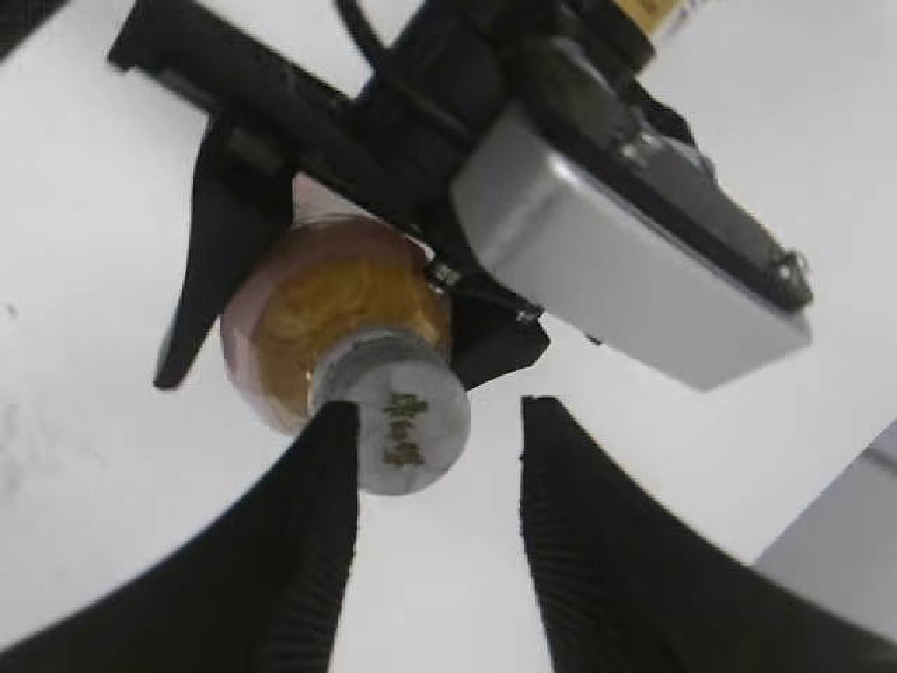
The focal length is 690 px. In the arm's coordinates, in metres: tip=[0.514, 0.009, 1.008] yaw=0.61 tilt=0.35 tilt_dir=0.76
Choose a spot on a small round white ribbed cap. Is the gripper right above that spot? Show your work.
Small round white ribbed cap: at (412, 403)
Spot straight below the gripper: (410, 403)
Error right in the picture ≈ 0.001 m
Error up in the picture ≈ 0.000 m
Picture right, in the arm's axes = (cos(yaw), sin(yaw)) = (cos(0.61), sin(0.61)) = (0.820, 0.573)
Picture up, in the arm's axes = (-sin(yaw), cos(yaw)) = (-0.573, 0.820)
Move = error right × picture right + error up × picture up = 0.001 × (0.820, 0.573) + 0.000 × (-0.573, 0.820) = (0.001, 0.001) m
New position = tip + move = (0.514, 0.009) + (0.001, 0.001) = (0.515, 0.010) m
Distance to move = √(0.001² + 0.001²) = 0.001 m
Lined up (within 0.02 m)? 0.001 < 0.02, so yes
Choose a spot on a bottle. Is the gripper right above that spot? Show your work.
Bottle: at (338, 318)
Spot straight below the gripper: (410, 403)
Error right in the picture ≈ -0.005 m
Error up in the picture ≈ 0.003 m
Picture right, in the arm's axes = (cos(yaw), sin(yaw)) = (cos(0.61), sin(0.61)) = (0.820, 0.573)
Picture up, in the arm's axes = (-sin(yaw), cos(yaw)) = (-0.573, 0.820)
Move = error right × picture right + error up × picture up = -0.005 × (0.820, 0.573) + 0.003 × (-0.573, 0.820) = (-0.006, 0.000) m
New position = tip + move = (0.514, 0.009) + (-0.006, 0.000) = (0.508, 0.009) m
Distance to move = √((-0.006)² + 0.000²) = 0.006 m
Lined up (within 0.02 m)? 0.006 < 0.02, so yes
